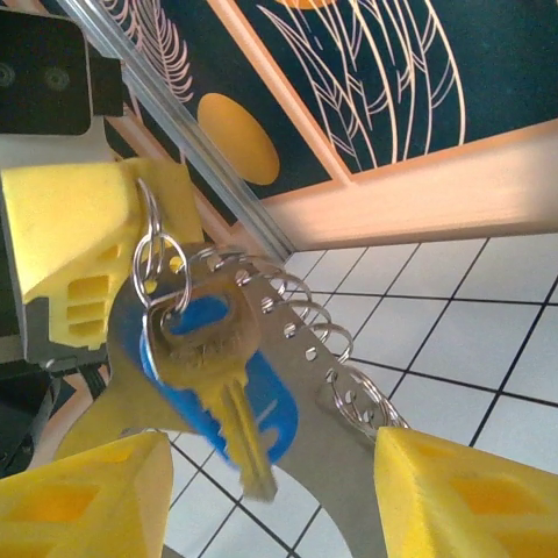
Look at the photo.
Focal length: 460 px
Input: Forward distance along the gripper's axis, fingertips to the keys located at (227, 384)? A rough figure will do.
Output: 0.02 m
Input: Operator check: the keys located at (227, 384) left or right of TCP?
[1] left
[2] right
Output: 1
